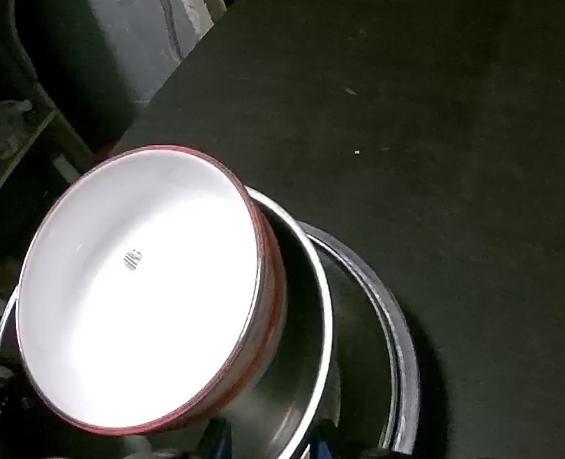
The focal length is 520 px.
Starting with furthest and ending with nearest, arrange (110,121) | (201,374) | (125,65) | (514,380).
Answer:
(110,121), (125,65), (514,380), (201,374)

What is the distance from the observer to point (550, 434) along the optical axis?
172 millimetres

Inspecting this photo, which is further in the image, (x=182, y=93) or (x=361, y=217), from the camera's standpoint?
(x=182, y=93)

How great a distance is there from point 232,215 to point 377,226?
131 millimetres

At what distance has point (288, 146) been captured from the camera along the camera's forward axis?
0.30 meters

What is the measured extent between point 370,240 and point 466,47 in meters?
0.17

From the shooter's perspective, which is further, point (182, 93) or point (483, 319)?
point (182, 93)

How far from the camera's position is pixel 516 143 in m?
0.26

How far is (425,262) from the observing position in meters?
0.23

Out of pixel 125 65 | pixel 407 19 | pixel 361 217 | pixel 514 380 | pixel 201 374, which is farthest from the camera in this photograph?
pixel 125 65

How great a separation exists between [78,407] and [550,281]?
0.20 metres

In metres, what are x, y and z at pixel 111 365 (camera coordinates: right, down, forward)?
(-0.047, 0.036, 0.133)

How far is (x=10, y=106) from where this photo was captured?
3.509 ft

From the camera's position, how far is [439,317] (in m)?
0.21

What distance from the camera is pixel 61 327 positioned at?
0.14 metres

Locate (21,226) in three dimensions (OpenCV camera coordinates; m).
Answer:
(-0.649, -0.025, 1.179)

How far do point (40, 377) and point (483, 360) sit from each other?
6.56 inches

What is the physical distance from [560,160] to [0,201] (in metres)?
1.19

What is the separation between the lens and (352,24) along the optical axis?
0.36m

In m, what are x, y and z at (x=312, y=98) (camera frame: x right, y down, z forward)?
(0.019, -0.083, 0.320)

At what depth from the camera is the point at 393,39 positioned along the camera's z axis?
0.34 m

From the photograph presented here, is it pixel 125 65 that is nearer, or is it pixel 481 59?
pixel 481 59

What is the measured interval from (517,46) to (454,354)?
22.5 cm
